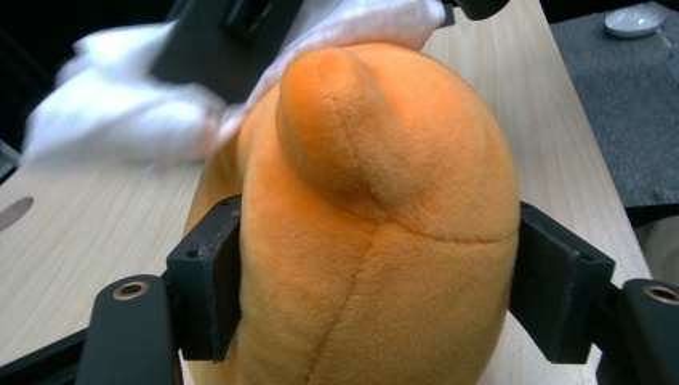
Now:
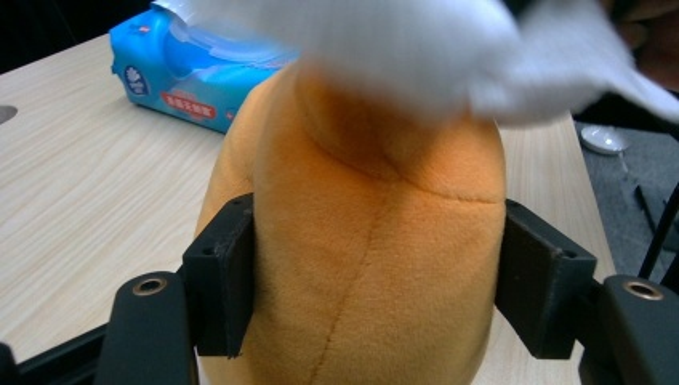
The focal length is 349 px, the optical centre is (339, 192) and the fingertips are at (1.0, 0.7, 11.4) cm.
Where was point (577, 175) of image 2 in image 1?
[561, 87]
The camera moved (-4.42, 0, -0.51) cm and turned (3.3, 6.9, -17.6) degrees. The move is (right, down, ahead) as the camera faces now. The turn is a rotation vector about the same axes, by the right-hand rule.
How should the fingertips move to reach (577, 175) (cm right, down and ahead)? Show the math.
Match in image 1: (561, 87)
Lens distortion: small
Corrected for the turn = (561, 87) rotated by (-3.3, -6.9, 17.6) degrees = (521, 175)
Parallax in x = 521 - 577 = -56 px
Pixels from centre = 521 - 339 = 182 px
Depth = (focal length * move right - pixels from centre * move ahead) / parallax = (349 * (-4.42) - 182 * (-0.51)) / (-56) = (-1542.58 - (-92.82)) / (-56) = -1449.76 / (-56) = 25.9 cm
Right of the camera = (x - centre x) * depth / focal length = (577 - 339) * 25.9 / 349 = 17.7 cm
Down from the camera = (y - centre y) * depth / focal length = (175 - 192) * 25.9 / 349 = -1.3 cm
Offset = (right, down, depth) - fingertips = (17.7, -1.3, 25.9) - (1.0, 0.7, 11.4) = (16.7, -2.0, 14.5) cm
Between the fingers? no
